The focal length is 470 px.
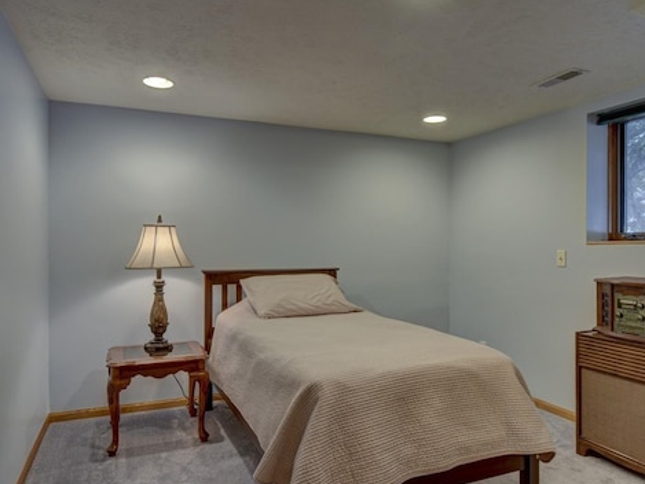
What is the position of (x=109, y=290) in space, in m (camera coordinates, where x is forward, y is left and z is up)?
(3.33, 1.49, -0.34)

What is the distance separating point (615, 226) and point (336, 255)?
2040mm

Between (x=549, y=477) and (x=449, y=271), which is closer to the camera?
(x=549, y=477)

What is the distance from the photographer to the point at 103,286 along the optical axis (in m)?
3.31

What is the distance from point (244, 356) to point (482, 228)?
246 centimetres

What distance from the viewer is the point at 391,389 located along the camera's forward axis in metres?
1.79

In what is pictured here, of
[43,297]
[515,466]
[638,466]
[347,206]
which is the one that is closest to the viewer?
[515,466]

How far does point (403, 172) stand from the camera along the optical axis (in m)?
4.25

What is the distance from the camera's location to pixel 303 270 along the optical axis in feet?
12.4

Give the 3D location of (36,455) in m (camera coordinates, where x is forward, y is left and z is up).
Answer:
(2.63, 1.58, -1.18)

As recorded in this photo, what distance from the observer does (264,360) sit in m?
2.21

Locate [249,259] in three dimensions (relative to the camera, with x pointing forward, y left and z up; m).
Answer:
(3.69, 0.57, -0.13)

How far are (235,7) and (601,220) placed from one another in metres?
2.64

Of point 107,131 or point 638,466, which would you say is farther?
point 107,131

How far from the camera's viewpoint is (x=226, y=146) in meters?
3.65

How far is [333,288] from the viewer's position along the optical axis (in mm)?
3494

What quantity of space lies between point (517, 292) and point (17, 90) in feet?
11.3

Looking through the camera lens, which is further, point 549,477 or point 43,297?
point 43,297

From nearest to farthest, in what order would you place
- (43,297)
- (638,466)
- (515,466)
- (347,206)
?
(515,466) → (638,466) → (43,297) → (347,206)

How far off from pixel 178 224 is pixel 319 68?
1.62 m

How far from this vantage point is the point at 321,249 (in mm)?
3934

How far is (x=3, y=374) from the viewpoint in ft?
6.44

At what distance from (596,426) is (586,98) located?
6.60 ft
